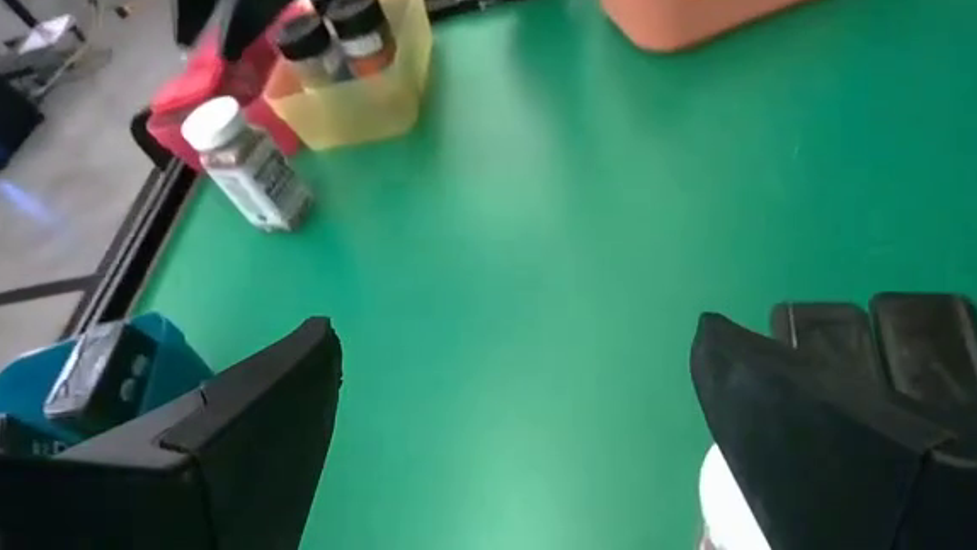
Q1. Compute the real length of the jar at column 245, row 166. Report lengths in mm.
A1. 113 mm

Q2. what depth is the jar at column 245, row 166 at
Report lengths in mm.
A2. 406 mm

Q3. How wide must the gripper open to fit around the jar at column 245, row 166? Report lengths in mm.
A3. 52 mm

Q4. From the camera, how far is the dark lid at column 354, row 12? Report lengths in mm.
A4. 442 mm

